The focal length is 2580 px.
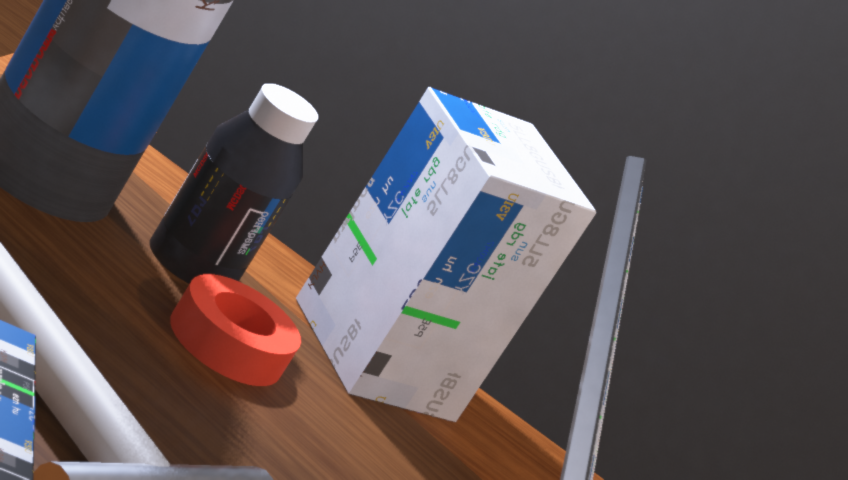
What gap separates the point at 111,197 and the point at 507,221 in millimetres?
190

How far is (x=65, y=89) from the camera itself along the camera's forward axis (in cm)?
117.8

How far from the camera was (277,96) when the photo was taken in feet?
3.958

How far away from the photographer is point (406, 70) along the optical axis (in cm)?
154.0

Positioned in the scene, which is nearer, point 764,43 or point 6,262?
point 6,262

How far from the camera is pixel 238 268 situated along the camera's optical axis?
4.025 feet

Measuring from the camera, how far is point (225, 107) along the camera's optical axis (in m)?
1.584

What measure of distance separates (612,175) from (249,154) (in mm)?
368

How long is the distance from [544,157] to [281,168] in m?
0.127

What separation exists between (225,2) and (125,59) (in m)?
0.053

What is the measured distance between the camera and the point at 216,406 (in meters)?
1.134

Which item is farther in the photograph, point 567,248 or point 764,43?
point 764,43

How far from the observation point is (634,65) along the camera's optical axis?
1.494 meters

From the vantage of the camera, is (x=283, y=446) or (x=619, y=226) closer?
(x=619, y=226)

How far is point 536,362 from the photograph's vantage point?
1553 millimetres

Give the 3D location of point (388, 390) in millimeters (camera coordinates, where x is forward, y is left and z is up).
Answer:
(1222, 17, -71)

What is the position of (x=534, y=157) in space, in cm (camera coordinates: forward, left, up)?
(122.1, -5.2, 3.9)
